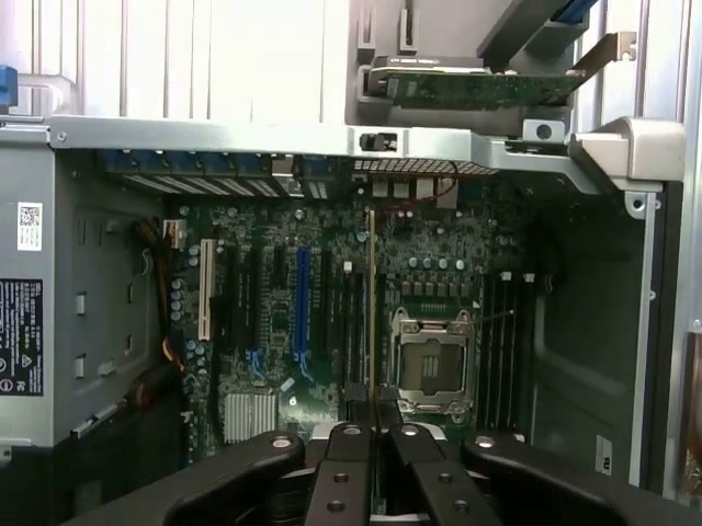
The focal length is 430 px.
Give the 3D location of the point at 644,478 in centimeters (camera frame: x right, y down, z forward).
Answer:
(16.7, 11.9, 24.2)

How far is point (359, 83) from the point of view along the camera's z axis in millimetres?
353

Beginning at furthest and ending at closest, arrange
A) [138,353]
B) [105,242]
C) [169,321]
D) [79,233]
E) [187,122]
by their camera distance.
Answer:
[169,321], [138,353], [105,242], [79,233], [187,122]

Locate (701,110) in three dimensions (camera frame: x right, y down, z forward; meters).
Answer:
(0.335, -0.151, 0.408)

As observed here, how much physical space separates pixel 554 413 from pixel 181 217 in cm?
35.5

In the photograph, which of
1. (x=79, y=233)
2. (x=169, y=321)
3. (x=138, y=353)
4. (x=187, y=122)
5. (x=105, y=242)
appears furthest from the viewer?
(x=169, y=321)

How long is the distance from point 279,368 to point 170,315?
0.106m

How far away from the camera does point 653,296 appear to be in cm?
23.7

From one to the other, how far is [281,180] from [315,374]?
0.182m

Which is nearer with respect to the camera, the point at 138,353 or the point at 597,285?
the point at 597,285

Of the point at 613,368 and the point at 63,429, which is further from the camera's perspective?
the point at 613,368

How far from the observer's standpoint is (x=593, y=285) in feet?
0.966

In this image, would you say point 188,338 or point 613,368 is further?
point 188,338

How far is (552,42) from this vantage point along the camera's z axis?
1.218 ft

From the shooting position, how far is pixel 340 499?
7.6 cm

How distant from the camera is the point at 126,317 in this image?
1.046 ft

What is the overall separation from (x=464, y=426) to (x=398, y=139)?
0.905ft

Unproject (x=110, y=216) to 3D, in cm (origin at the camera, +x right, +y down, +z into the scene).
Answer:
(-16.2, -3.5, 29.0)

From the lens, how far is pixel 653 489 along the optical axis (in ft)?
0.791

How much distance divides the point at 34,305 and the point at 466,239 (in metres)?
0.318

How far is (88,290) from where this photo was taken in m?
0.268

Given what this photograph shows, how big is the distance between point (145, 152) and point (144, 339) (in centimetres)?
16.3

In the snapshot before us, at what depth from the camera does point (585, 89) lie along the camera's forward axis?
0.403 meters
